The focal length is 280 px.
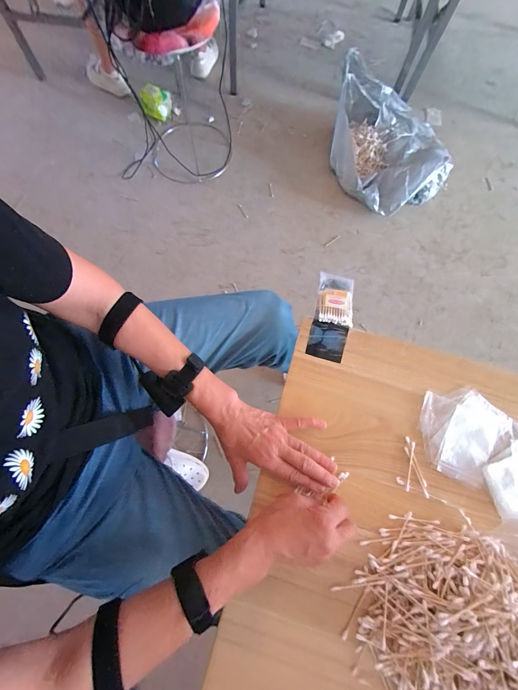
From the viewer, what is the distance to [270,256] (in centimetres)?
115.3

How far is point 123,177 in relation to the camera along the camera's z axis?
3.897 ft

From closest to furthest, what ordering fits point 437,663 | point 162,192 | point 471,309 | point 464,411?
point 437,663 < point 464,411 < point 471,309 < point 162,192

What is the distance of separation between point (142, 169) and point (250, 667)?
1549mm

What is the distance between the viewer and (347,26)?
1.658m

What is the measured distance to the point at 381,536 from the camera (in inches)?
14.90

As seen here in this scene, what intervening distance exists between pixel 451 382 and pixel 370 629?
1.189ft

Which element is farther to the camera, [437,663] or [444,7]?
[444,7]

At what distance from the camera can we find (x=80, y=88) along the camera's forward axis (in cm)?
140.1

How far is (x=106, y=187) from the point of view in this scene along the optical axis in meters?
1.226

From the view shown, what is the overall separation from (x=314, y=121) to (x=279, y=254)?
2.175ft

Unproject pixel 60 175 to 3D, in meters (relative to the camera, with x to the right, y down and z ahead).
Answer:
(-0.849, -0.711, 1.195)

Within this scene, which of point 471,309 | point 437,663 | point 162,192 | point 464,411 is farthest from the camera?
point 162,192

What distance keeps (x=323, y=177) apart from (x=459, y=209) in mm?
575

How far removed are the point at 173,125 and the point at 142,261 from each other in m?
0.717

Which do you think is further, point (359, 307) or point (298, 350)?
point (359, 307)

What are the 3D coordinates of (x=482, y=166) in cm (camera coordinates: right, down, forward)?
(93.0, -74.0, 129.4)

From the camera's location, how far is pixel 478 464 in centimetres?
41.6

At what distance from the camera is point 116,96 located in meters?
1.359

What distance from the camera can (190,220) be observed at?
3.900 feet

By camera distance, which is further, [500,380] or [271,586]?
[500,380]

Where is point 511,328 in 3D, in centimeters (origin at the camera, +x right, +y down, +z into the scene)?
(90.3, -4.9, 107.3)

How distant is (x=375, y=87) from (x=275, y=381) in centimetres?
120.4
